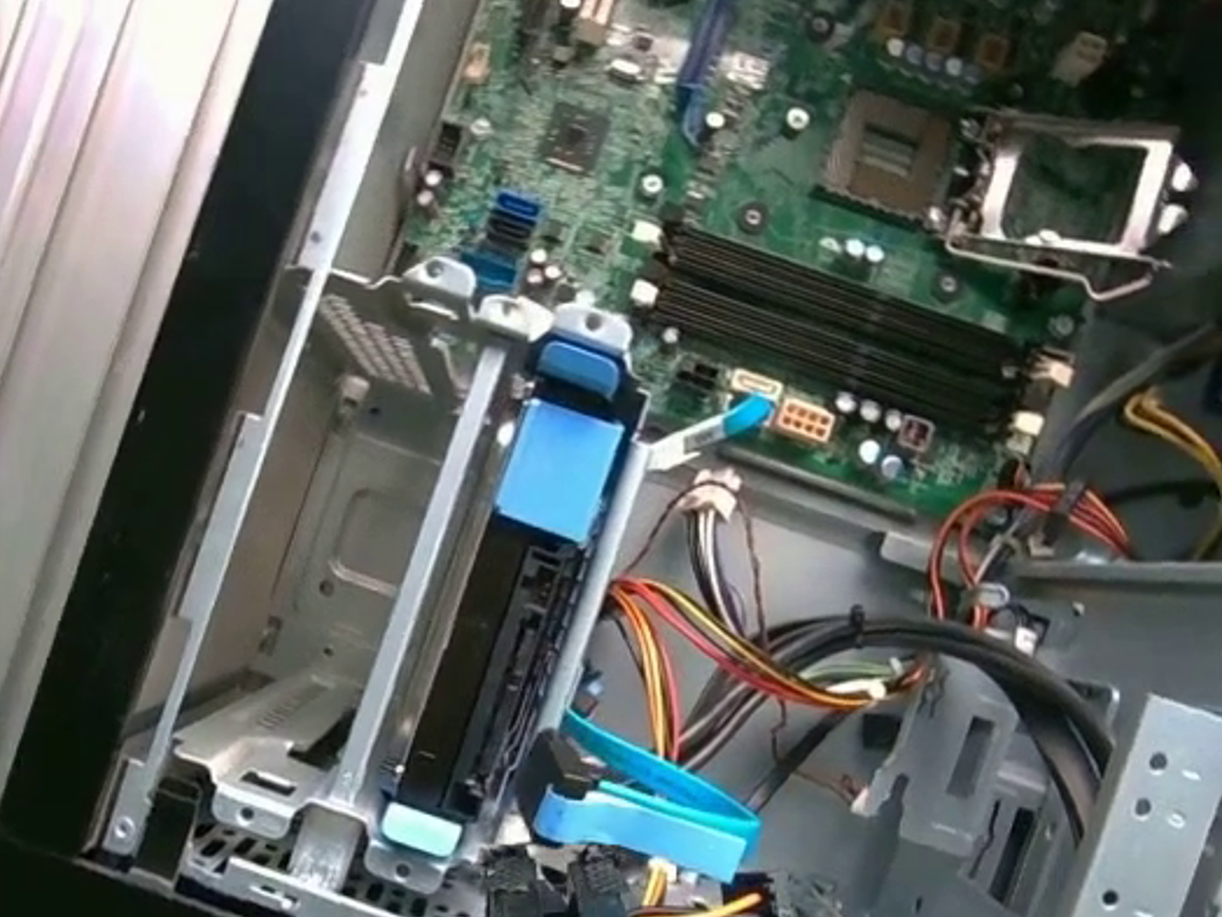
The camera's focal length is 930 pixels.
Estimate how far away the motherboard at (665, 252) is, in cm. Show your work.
Actual span ≈ 25.6 cm
Opposite edges: (404, 252), (1146, 252)
Apparent span = 1146 − 404 = 742 px
Depth = focal length × actual span ÷ apparent span = 930 × 25.6 ÷ 742 = 32.1 cm
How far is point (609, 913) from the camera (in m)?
0.133
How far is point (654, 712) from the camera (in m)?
0.287
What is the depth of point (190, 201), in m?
0.359
